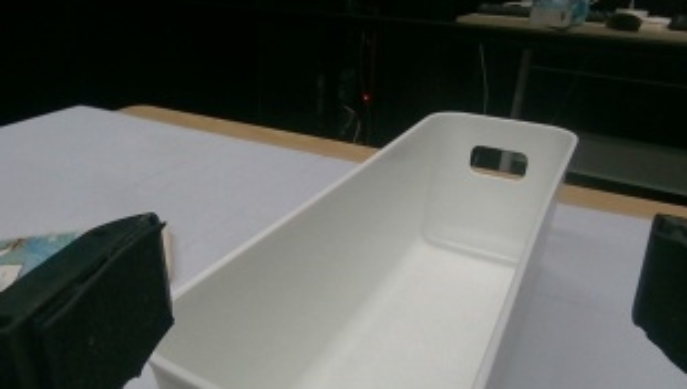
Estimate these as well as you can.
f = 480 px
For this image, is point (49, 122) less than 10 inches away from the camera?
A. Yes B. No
B
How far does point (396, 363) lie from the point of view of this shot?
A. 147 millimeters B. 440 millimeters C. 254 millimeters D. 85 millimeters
C
